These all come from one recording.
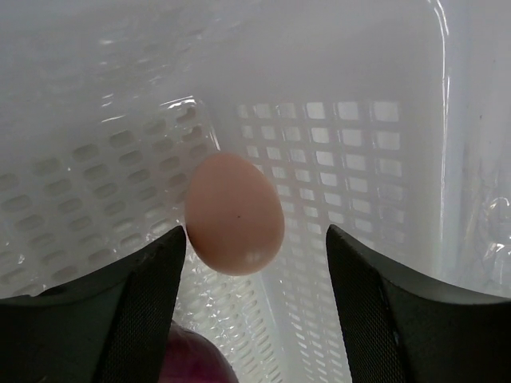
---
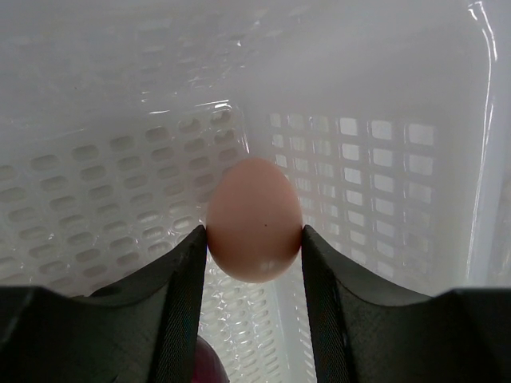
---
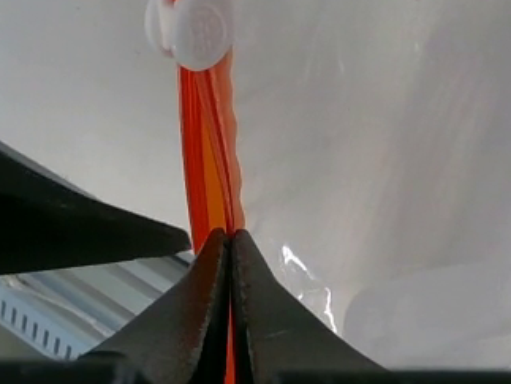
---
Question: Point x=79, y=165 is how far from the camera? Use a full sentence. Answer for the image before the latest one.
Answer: Point x=79, y=165 has a depth from the camera of 13.1cm.

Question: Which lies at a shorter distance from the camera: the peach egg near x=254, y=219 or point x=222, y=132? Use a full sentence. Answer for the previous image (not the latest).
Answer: The peach egg near x=254, y=219 and point x=222, y=132 differ in depth, and the closer of them is the peach egg near x=254, y=219.

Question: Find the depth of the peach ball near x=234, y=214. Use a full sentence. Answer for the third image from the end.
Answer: The z-distance from the camera to the peach ball near x=234, y=214 is 13.6cm.

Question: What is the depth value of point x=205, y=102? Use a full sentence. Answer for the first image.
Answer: The camera sees point x=205, y=102 at a depth of 15.4cm.

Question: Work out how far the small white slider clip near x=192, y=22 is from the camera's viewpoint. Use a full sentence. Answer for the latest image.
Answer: Measured from the camera, the small white slider clip near x=192, y=22 is 12.4cm away.

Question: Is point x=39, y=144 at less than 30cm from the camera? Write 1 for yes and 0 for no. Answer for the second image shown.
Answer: 1

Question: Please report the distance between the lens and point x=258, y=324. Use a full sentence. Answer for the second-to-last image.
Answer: The distance from the camera to point x=258, y=324 is 21.1cm.

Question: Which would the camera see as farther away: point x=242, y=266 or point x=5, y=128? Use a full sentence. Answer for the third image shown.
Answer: Between point x=242, y=266 and point x=5, y=128, the object deeper in the scene is point x=5, y=128.

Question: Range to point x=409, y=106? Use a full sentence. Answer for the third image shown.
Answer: The estimated depth of point x=409, y=106 from the camera is 28.4cm.

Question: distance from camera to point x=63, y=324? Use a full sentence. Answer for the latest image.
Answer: Point x=63, y=324 appears at a camera distance of 45.0cm.

